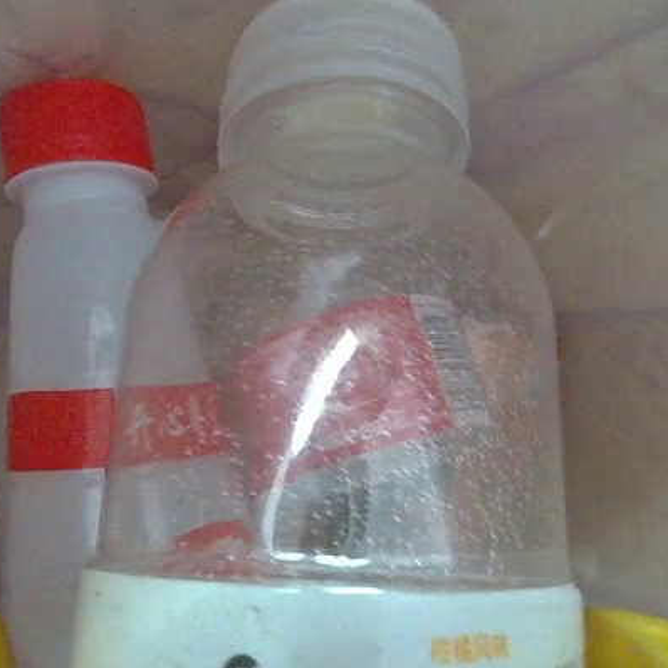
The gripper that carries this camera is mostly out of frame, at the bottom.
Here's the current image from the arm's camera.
Compared with the fingertips, the red-capped white bottle at <69, 334> sits off to the side by 4.1 centimetres to the left.
